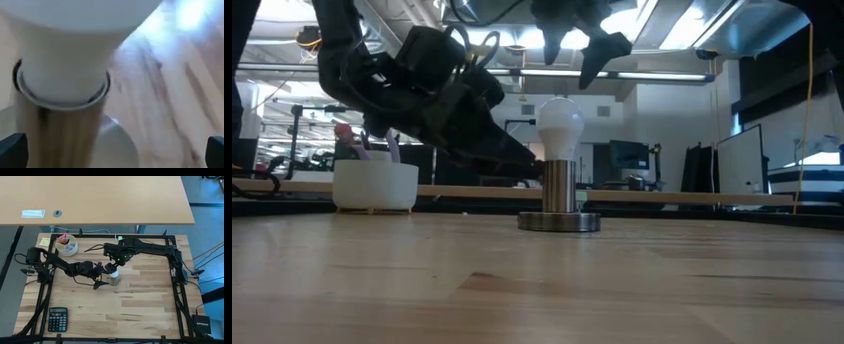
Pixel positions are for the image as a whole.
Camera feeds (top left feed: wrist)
The z-distance from the camera to the surface at (112, 61) is twenty-nine centimetres.
Measured from the camera, the surface at (178, 83) sits behind the surface at (177, 137) by six centimetres.
Between the surface at (2, 107) and the surface at (118, 71), the one that lies farther from the camera is the surface at (118, 71).
